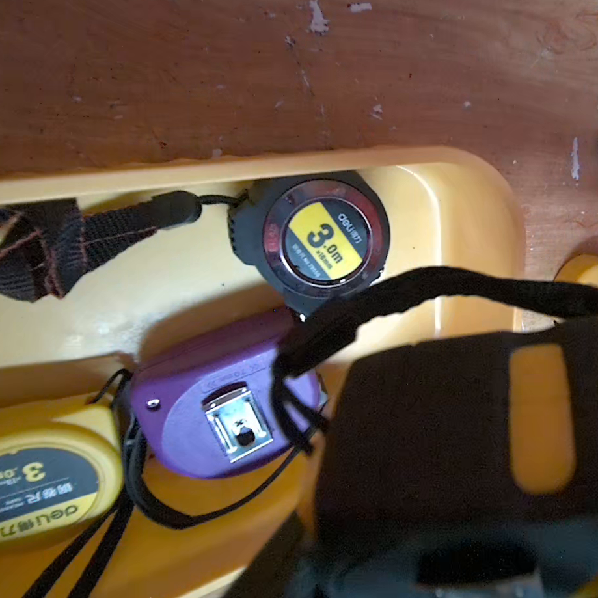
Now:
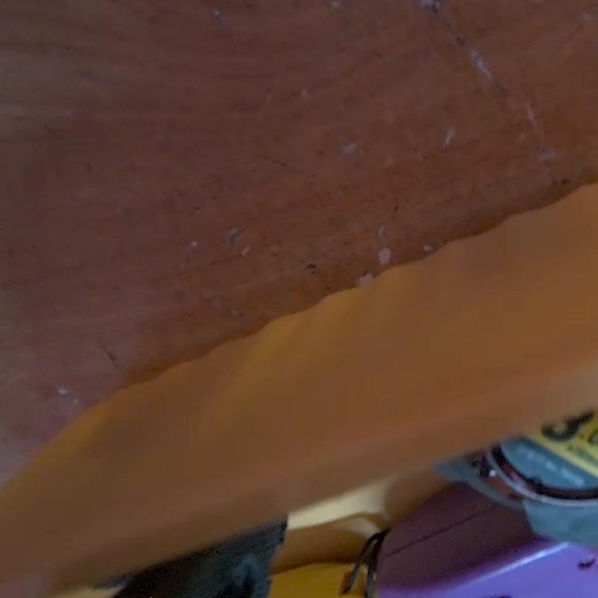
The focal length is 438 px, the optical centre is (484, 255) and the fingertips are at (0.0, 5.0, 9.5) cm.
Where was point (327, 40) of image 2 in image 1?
[230, 32]
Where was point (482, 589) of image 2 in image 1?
[228, 376]
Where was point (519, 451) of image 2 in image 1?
[293, 247]
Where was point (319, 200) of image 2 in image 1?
[187, 106]
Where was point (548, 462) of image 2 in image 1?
[305, 258]
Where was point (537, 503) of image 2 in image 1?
[295, 282]
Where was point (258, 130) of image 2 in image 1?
[166, 54]
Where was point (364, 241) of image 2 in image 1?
[206, 140]
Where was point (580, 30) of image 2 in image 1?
[352, 84]
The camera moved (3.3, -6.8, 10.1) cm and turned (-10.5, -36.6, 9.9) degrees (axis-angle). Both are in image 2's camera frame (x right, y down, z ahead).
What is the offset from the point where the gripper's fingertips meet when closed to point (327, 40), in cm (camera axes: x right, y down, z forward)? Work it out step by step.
Match in image 1: (230, 32)
Lens distortion: small
Without the rotation = (230, 32) rotated by (10.5, 36.6, -9.9) degrees = (487, -11)
Disparity in x = 487 - 327 = 160 px
Pixels from centre = 487 - 484 = 3 px
Depth = (focal length * move right - pixels from centre * move ahead) / disparity = (438 * 3.3 - 3 * 10.1) / 160 = (1445.4 - 30.3) / 160 = 1415.1 / 160 = 8.8 cm
Right of the camera: about -3.2 cm
Down from the camera: about -4.1 cm
From the fingertips = (right, down, depth) - fingertips = (-3.2, -4.1, 8.8) - (0.0, 5.0, 9.5) = (-3.2, -9.1, -0.7) cm
Between the fingers? no
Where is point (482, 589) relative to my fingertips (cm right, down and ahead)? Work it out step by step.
Match in image 1: (228, 376)
Lens distortion: small
Without the rotation = (228, 376) rotated by (10.5, 36.6, -9.9) degrees = (548, 295)
Disparity in y = 295 - 589 = -294 px
Pixels from centre = 295 - 255 = 40 px
Depth = (focal length * move down - pixels from centre * move ahead) / disparity = (438 * (-6.8) - 40 * 10.1) / (-294) = (-2978.4 - 404) / (-294) = -3382.4 / (-294) = 11.5 cm
Right of the camera: about -0.1 cm
Down from the camera: about 8.2 cm
From the fingertips = (right, down, depth) - fingertips = (-0.1, 8.2, 11.5) - (0.0, 5.0, 9.5) = (-0.1, 3.2, 2.0) cm
Between the fingers? no
